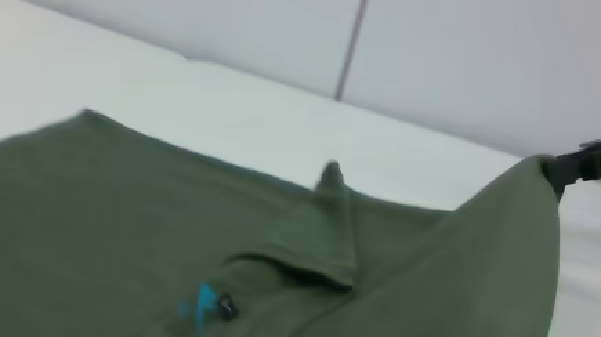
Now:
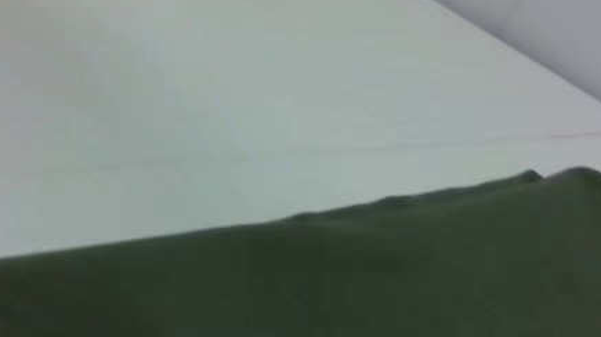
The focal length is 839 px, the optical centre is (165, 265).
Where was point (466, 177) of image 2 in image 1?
[31, 122]
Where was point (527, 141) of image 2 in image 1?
[89, 88]
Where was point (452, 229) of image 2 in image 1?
[10, 158]
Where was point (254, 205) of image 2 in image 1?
out of view
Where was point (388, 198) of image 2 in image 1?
out of view
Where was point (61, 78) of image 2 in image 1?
out of view
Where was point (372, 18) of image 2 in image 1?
out of view
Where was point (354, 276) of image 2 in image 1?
out of view
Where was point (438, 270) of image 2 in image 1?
out of view
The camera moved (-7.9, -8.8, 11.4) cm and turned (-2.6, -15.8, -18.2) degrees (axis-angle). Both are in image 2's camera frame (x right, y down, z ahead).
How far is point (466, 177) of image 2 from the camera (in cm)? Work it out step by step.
Same point in image 1: (31, 122)
Lens distortion: small
With the camera's turn undone = (31, 122) rotated by (2.6, 15.8, 18.2) degrees = (318, 84)
Parallax in x = 318 - 466 = -148 px
Pixels from centre = 318 - 165 = 153 px
Depth = (focal length * move right - pixels from centre * move ahead) / parallax = (839 * (-7.9) - 153 * 11.4) / (-148) = (-6628.1 - 1744.2) / (-148) = -8372.3 / (-148) = 56.6 cm
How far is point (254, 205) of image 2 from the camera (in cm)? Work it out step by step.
Same point in image 1: out of view, so can't triangulate
Depth by eye ~ 45.2 cm
